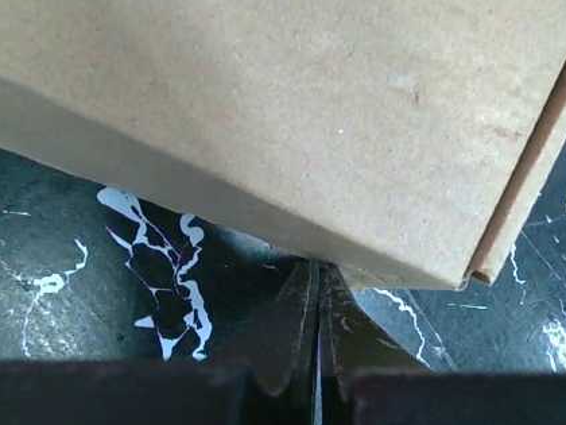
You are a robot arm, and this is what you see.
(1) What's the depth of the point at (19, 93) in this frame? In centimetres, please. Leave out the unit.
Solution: 9.1
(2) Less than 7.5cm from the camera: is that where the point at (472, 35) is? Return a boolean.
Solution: false
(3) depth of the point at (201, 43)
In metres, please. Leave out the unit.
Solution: 0.092
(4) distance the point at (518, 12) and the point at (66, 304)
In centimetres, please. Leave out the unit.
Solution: 12.6
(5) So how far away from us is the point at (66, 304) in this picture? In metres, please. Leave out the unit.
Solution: 0.138
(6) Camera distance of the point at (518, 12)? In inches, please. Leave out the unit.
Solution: 4.1
